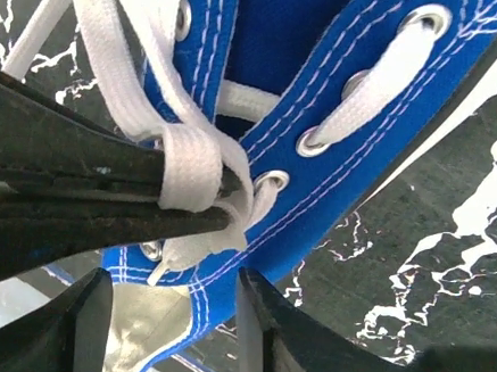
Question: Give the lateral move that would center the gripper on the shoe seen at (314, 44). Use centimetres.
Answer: right: 3.3 cm

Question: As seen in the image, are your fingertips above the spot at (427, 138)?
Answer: no

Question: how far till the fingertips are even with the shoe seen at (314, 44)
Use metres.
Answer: 0.013 m

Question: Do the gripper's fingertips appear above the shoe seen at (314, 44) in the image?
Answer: no

